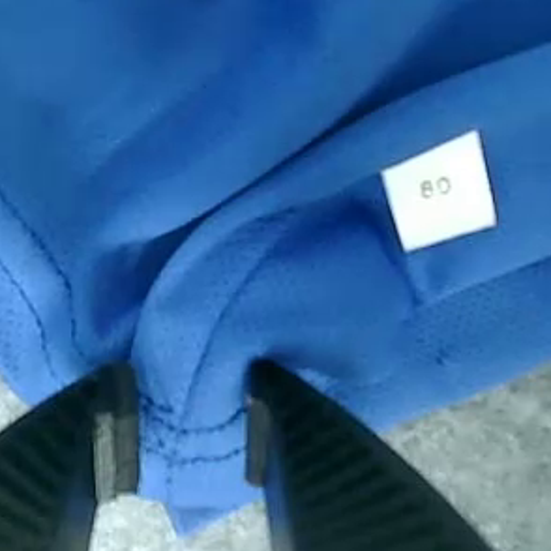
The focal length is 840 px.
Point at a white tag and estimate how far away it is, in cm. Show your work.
Pixel: (435, 192)
Opposite edges: (390, 207), (487, 177)
Size in pixels = √((487 - 390)² + (207 - 177)²) = 102 px
Actual size ≈ 1.5 cm
Depth = focal length · actual size / size in pixels = 840 · 1.5 / 102 = 12.4 cm
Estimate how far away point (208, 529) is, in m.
0.166
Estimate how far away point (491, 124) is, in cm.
12.3
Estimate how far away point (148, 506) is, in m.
0.163
